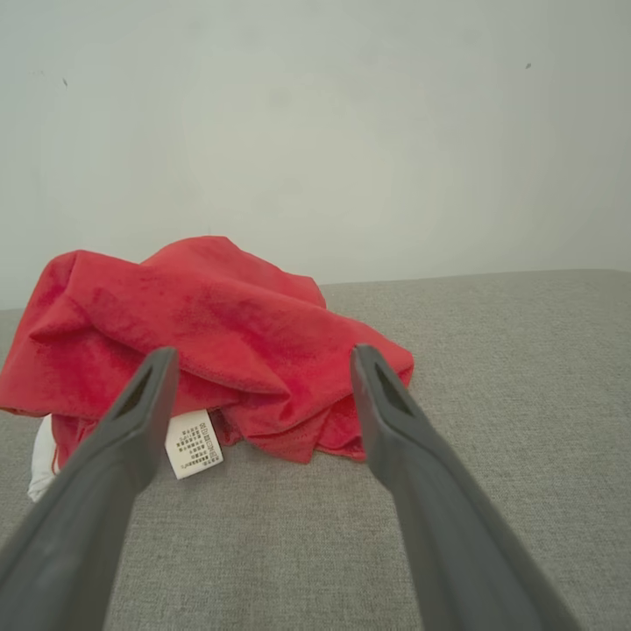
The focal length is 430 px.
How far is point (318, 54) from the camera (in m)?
0.52
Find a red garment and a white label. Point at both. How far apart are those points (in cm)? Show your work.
Red garment: at (206, 301), depth ≈ 21.4 cm
White label: at (191, 436), depth ≈ 23.0 cm
Gap in the image plane ≈ 7.2 cm
Depth gap = 23.0 - 21.4 = 1.6 cm
Distance = √(gap in the image plane² + depth gap²) = √(7.2² + 1.6²) = 7.4 cm
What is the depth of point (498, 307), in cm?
38.8
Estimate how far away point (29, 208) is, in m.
0.64
